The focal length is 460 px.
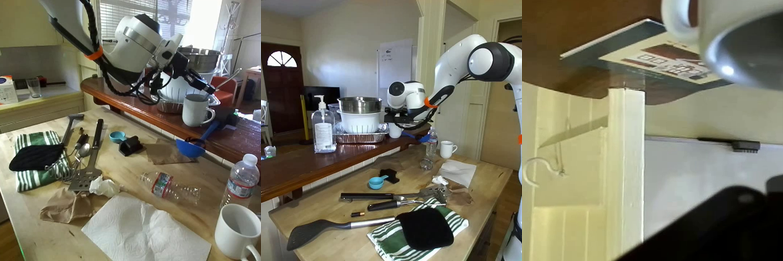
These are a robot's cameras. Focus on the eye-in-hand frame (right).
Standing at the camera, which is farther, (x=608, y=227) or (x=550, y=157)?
(x=550, y=157)

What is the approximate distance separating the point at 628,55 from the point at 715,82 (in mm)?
122

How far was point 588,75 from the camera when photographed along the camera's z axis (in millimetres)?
498

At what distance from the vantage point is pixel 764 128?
86.59 inches

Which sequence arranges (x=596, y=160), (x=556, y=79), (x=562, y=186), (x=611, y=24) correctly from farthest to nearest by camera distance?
(x=562, y=186)
(x=596, y=160)
(x=556, y=79)
(x=611, y=24)

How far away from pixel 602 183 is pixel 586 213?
0.269ft

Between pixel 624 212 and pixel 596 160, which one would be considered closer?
pixel 624 212

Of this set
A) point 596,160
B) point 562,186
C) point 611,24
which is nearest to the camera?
point 611,24

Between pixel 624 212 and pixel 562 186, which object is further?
pixel 562 186

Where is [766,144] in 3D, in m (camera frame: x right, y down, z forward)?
(0.538, 0.067, 2.126)

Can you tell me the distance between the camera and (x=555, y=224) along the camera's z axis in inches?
27.84

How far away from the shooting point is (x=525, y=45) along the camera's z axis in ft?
1.36

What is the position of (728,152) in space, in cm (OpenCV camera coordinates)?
(35.4, 10.5, 211.0)

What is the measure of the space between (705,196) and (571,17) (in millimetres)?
1753

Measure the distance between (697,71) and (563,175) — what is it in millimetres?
273

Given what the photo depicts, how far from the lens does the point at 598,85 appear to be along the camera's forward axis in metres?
0.54

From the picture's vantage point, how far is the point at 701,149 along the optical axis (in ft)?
6.72

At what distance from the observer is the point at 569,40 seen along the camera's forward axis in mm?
397

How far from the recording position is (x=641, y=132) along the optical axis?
1.828 ft

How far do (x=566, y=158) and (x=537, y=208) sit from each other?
141mm

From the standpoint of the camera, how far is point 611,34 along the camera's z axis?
0.38 metres

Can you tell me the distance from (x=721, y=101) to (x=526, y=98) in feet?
2.74

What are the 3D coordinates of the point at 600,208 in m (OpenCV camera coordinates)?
(-0.058, 0.091, 0.563)
